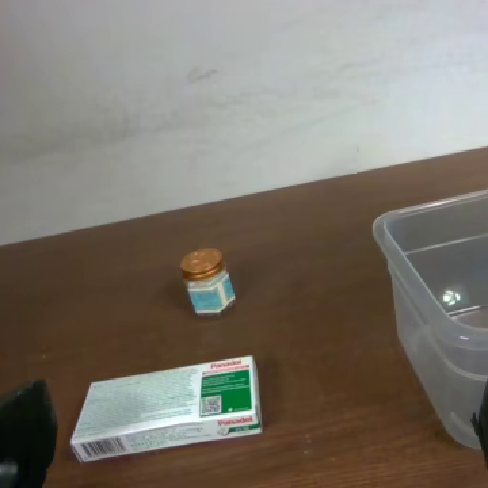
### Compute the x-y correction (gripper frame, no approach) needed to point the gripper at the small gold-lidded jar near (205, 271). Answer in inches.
left by 2.3, down by 4.7

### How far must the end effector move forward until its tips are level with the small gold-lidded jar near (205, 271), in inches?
10.5

